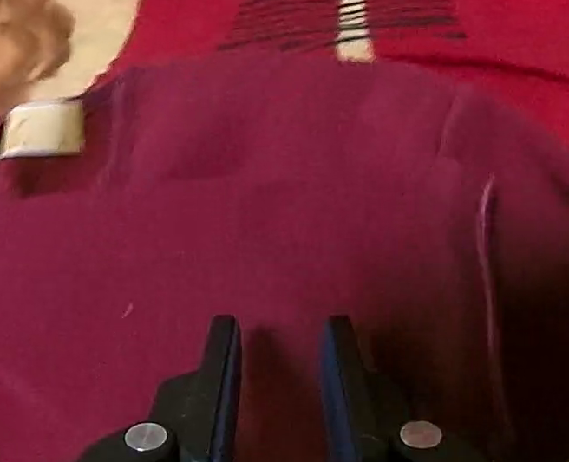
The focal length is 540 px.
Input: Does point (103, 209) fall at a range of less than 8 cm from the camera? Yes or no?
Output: No.
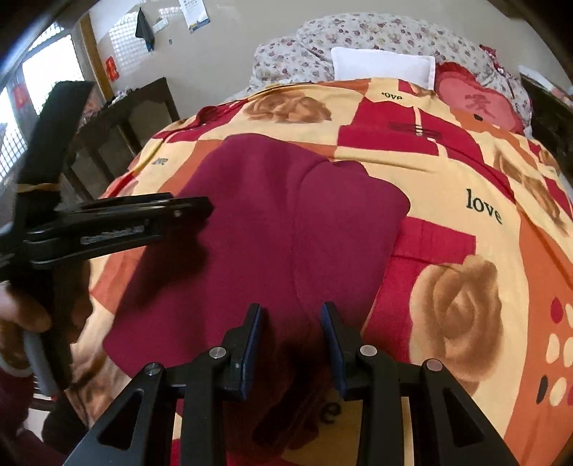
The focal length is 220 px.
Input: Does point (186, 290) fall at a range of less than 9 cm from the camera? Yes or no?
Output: No.
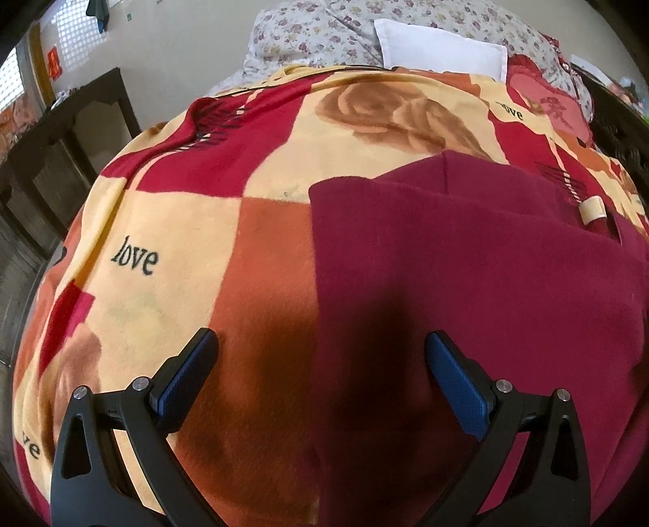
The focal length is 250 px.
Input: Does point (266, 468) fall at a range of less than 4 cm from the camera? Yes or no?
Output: No.
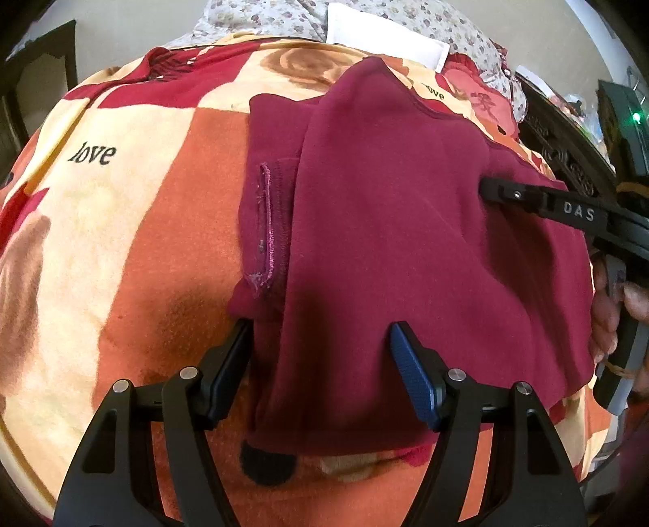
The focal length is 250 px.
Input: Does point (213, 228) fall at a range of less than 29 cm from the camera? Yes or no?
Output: Yes.
